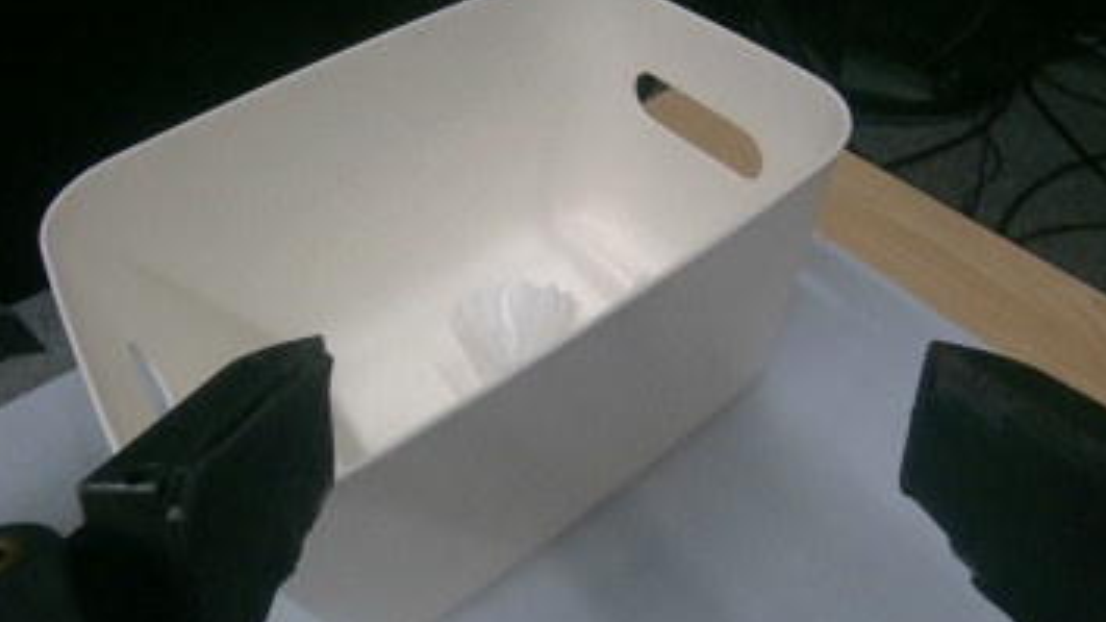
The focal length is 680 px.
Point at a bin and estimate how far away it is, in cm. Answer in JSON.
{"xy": [623, 373], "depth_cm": 22.4}
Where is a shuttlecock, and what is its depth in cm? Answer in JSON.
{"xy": [513, 320], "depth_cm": 36.5}
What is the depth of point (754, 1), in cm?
136.9
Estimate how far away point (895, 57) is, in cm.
150.6
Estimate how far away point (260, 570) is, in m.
0.072
